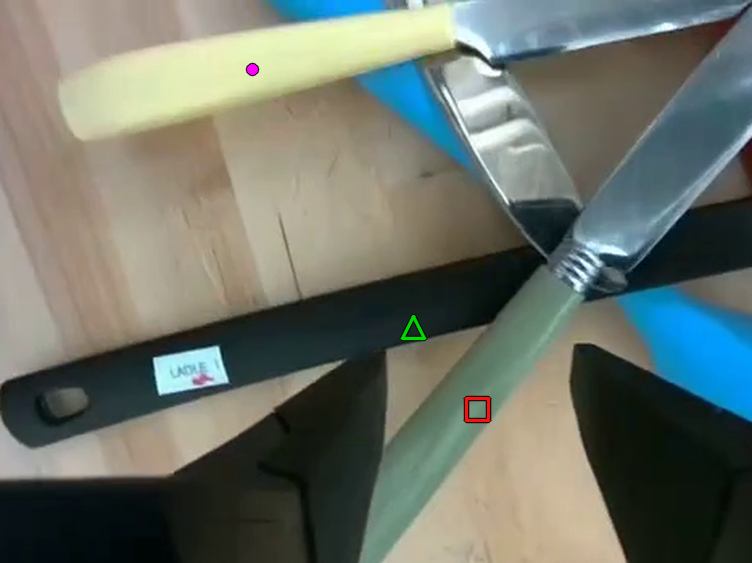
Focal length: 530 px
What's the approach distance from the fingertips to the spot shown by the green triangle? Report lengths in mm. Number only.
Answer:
39
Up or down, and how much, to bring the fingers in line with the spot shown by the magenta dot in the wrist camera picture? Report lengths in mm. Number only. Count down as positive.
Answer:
-59
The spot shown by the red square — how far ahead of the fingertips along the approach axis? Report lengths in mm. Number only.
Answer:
11
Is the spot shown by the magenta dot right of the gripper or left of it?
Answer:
left
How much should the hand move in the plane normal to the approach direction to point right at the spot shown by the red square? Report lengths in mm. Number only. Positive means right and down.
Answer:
-2, 16
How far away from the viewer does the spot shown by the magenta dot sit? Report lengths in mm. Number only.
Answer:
126
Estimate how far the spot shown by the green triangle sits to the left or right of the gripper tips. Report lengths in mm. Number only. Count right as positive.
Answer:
-18
